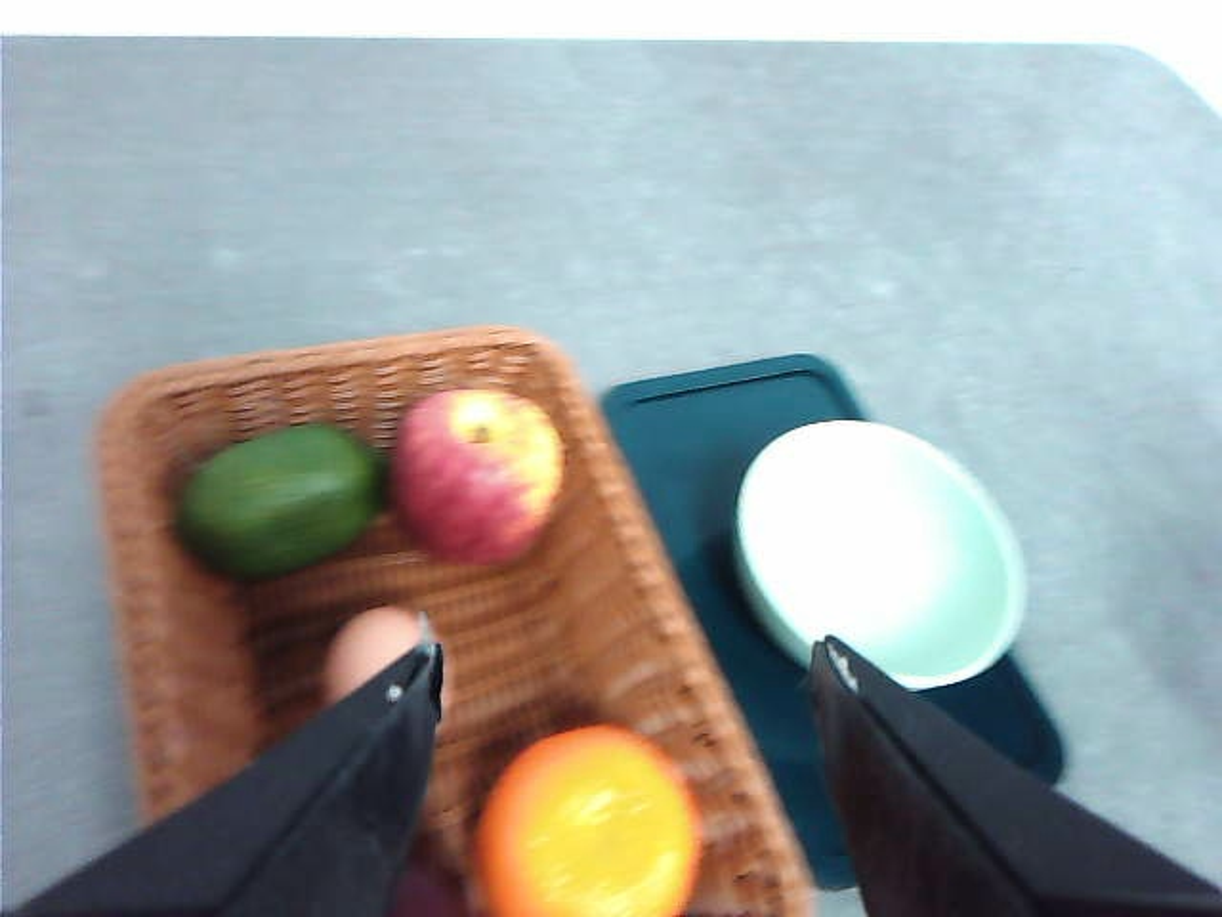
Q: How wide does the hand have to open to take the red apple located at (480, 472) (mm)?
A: 73 millimetres
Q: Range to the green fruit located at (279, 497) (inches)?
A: 13 inches
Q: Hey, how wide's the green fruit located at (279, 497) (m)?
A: 0.06 metres
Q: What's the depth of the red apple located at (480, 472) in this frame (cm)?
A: 35 centimetres
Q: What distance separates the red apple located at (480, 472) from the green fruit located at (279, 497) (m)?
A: 0.08 metres
